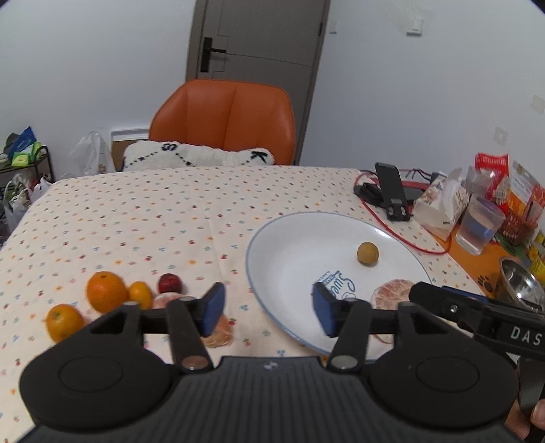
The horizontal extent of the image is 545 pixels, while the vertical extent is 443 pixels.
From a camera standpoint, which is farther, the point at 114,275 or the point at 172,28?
the point at 172,28

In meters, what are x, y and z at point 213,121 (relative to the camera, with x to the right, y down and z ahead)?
(-0.193, -0.330, 0.776)

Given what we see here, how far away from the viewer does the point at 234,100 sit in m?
0.765

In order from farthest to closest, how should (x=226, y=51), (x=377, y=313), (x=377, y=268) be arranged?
(x=226, y=51), (x=377, y=268), (x=377, y=313)

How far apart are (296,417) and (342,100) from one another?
5.268 feet

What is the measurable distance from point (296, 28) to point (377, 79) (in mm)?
740

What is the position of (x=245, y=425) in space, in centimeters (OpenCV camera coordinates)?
(-0.5, 4.0, 3.8)

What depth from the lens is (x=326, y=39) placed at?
55.80 inches

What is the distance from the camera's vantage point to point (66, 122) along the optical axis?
117.2cm

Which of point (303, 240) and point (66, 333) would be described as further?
point (303, 240)

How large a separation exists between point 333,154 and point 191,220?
4.514ft

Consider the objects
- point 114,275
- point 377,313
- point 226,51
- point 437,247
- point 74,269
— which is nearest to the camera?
point 377,313

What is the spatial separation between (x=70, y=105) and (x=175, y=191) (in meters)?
1.534

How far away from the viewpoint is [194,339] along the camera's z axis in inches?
2.75

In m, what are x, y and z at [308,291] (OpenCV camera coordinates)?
(0.037, 0.073, 0.256)

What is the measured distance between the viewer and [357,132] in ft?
4.272

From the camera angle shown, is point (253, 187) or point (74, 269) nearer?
point (74, 269)

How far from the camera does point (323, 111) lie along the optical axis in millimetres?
1591

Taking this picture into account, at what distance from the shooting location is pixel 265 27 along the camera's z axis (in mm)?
1303

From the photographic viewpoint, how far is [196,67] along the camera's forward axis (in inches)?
52.48

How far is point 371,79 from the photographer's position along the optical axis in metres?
1.124

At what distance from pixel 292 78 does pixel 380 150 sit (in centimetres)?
85.7

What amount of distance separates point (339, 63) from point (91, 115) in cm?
162.1
